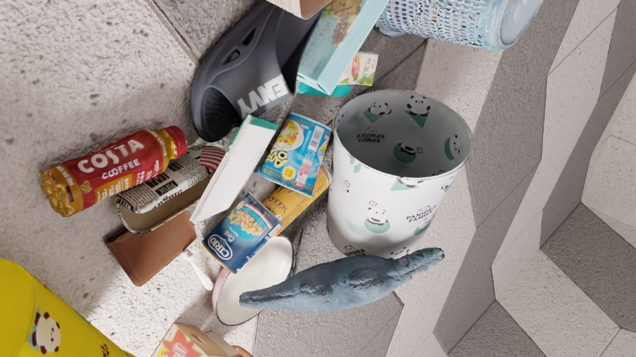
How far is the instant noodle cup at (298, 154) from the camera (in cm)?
90.4
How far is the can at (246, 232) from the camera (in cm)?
90.7
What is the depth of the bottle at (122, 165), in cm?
68.1
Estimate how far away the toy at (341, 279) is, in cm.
103.1
